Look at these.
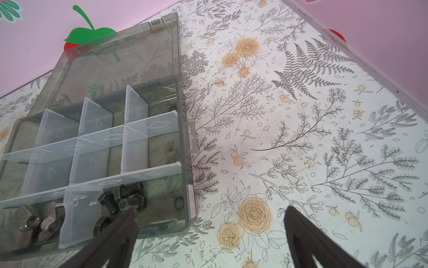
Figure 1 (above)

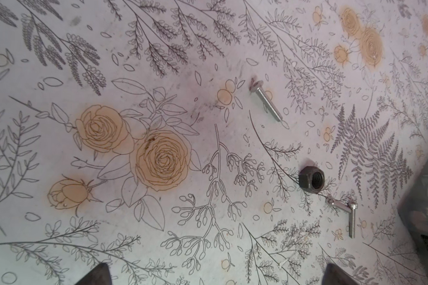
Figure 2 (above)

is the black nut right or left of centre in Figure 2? Right
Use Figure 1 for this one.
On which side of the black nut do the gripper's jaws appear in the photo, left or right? Right
